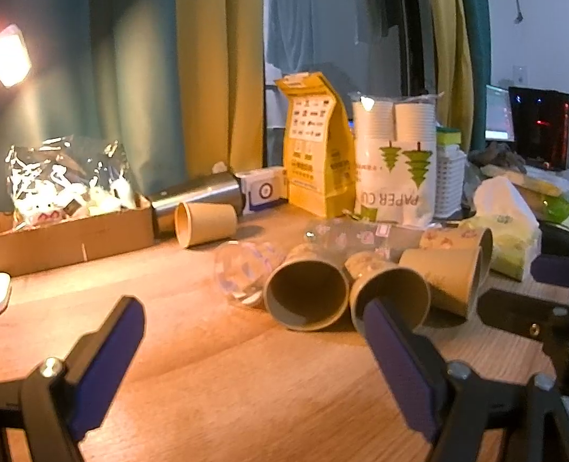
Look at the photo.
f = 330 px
Q1. Can you tell how far the spot at pixel (372, 67) is from the camera? Round it. Answer in a sentence.
A1. It's roughly 139 cm from the lens.

Q2. Let me know how far beyond the spot at pixel (162, 365) the spot at pixel (309, 127) sits along the viewing direction. Round it. Answer in a sentence.
A2. My estimate is 35 cm.

Q3. What's the camera depth reading for the spot at pixel (472, 239)? Round it. Answer in a sentence.
A3. It's roughly 33 cm from the lens.

Q4. Can you tell how far the spot at pixel (16, 287) is from the camera? Round it. Answer in a sentence.
A4. I'd estimate 32 cm.

